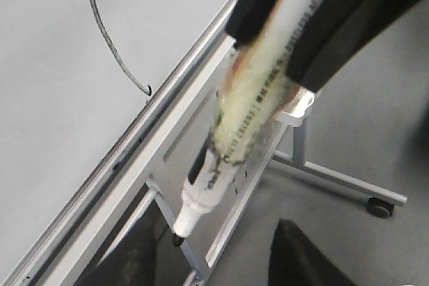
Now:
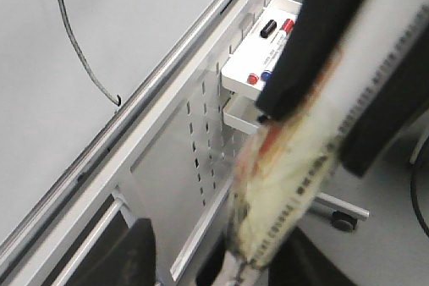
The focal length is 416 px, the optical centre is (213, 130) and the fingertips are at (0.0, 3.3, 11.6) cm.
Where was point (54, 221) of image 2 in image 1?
[93, 209]
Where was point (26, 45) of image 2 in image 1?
[59, 38]
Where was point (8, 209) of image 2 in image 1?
[49, 198]
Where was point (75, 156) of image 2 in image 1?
[110, 147]
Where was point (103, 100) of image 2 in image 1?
[134, 90]
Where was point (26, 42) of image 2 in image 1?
[58, 35]
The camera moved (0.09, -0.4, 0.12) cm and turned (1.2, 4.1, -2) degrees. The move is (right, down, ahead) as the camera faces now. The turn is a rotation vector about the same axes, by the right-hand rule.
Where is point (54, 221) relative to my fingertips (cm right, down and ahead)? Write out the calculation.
Match in image 1: (93, 209)
Lens distortion: small
With the camera's turn undone = (93, 209) rotated by (-1.2, -4.1, 2) degrees = (56, 215)
Shift in y = 215 - 221 = -6 px, too small to triangulate
Depth ≈ 34.5 cm
Right of the camera = (x - centre x) · depth / focal length = (54 - 213) · 34.5 / 416 = -13.2 cm
Down from the camera = (y - centre y) · depth / focal length = (221 - 130) · 34.5 / 416 = 7.5 cm
Offset = (right, down, depth) - fingertips = (-13.2, 7.5, 34.5) - (0.0, 3.3, 11.6) = (-13.2, 4.2, 22.9) cm
If I closed now, would that point be between the fingertips? no
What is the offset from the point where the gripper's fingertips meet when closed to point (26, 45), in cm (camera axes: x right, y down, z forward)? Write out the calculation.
Match in image 1: (59, 38)
Lens distortion: small
With the camera's turn undone = (59, 38) rotated by (-1.2, -4.1, 2) degrees = (28, 39)
Shift in y = 39 - 45 = -6 px, too small to triangulate
Depth ≈ 26.1 cm
Right of the camera = (x - centre x) · depth / focal length = (26 - 213) · 26.1 / 416 = -11.7 cm
Down from the camera = (y - centre y) · depth / focal length = (45 - 130) · 26.1 / 416 = -5.3 cm
Offset = (right, down, depth) - fingertips = (-11.7, -5.3, 26.1) - (0.0, 3.3, 11.6) = (-11.7, -8.6, 14.5) cm
If I closed now, would that point be between the fingertips? no
